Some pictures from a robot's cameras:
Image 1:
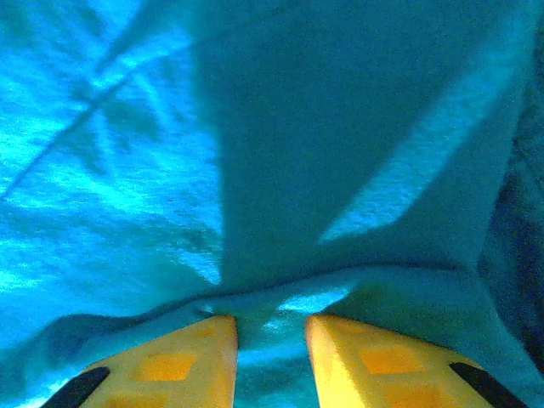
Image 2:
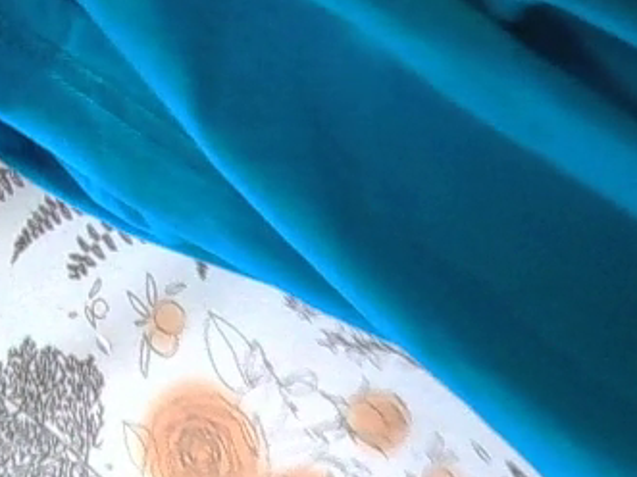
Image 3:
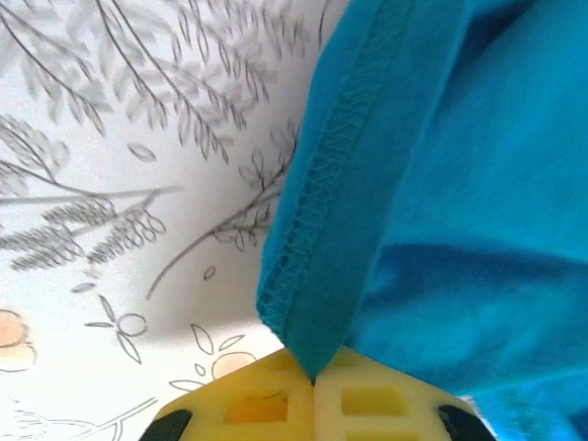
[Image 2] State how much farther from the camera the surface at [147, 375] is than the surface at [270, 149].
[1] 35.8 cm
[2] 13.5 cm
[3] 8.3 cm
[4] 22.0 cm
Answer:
3
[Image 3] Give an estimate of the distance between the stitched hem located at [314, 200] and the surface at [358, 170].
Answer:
1.1 cm
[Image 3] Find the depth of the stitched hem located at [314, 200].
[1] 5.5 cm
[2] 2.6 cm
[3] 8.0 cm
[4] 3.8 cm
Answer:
3
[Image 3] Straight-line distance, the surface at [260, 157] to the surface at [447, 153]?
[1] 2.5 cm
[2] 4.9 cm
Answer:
2
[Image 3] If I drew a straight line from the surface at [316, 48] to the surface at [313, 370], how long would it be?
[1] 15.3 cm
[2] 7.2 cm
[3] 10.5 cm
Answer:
2
